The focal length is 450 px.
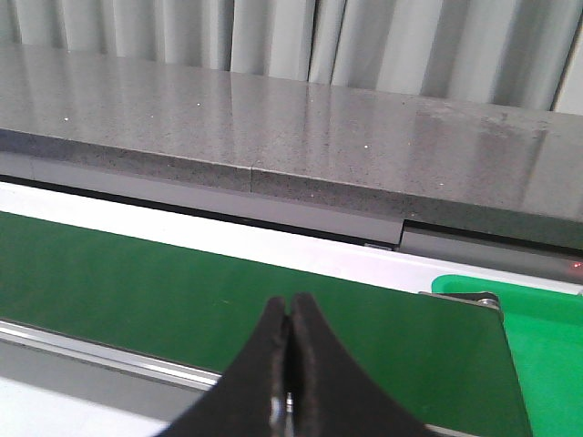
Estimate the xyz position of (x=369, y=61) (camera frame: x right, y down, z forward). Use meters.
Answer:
(0.209, -0.378, 1.163)

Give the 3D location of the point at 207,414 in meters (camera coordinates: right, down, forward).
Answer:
(-0.012, 0.030, 0.064)

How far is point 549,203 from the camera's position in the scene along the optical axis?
60.7cm

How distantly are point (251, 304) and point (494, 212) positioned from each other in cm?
35.4

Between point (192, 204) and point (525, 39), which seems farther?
point (525, 39)

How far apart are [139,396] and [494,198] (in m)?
0.493

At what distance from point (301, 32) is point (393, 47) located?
23.5cm

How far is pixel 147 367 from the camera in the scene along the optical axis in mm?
351

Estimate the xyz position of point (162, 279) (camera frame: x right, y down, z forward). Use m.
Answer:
(-0.121, 0.069, 0.431)

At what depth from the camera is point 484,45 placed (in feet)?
3.529

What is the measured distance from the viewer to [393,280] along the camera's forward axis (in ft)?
1.903

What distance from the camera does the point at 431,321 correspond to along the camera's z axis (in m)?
0.408

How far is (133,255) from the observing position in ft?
1.525

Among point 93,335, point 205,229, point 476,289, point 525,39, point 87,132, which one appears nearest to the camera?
point 93,335

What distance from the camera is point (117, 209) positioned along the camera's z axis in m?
0.688

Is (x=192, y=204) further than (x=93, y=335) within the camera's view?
Yes

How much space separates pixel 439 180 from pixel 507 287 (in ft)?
0.591

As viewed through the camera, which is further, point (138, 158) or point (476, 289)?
point (138, 158)

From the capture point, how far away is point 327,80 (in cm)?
117.7

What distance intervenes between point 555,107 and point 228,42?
844mm

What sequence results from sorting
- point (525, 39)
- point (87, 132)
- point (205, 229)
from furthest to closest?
point (525, 39) > point (87, 132) > point (205, 229)

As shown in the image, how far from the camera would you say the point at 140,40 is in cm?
126.8

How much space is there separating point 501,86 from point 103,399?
43.15 inches
